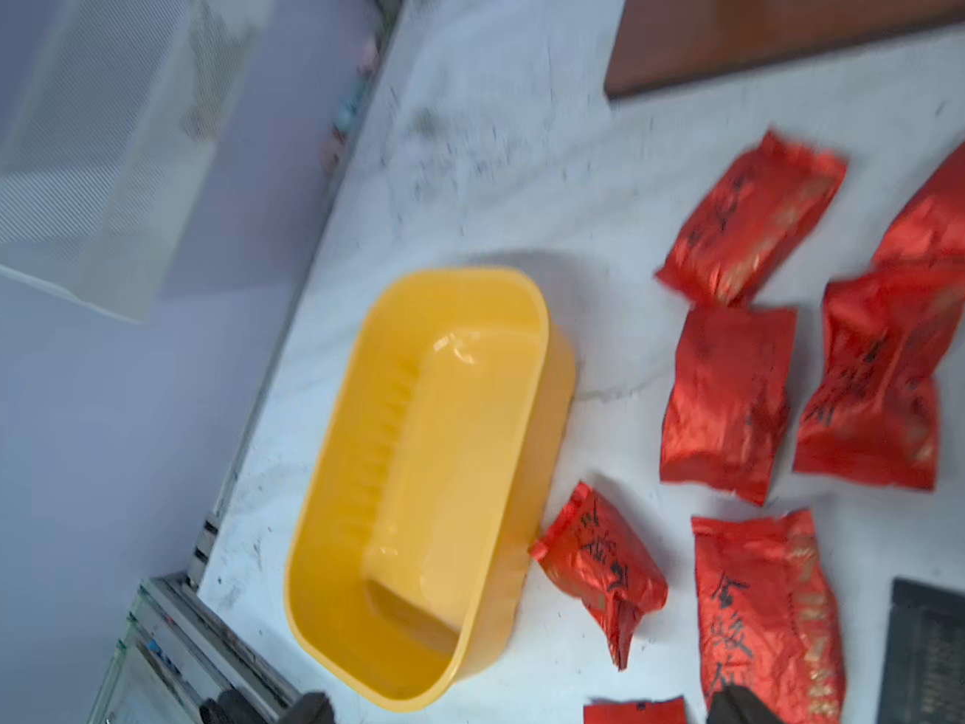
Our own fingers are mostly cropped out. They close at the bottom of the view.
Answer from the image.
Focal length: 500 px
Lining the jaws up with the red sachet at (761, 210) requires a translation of 0.129 metres to the right and 0.068 metres up.
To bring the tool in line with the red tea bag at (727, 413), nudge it right.
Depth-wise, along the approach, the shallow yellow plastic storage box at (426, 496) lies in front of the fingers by 0.251 metres.
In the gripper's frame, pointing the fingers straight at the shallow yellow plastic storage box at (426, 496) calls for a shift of 0.071 metres to the left and 0.118 metres down.
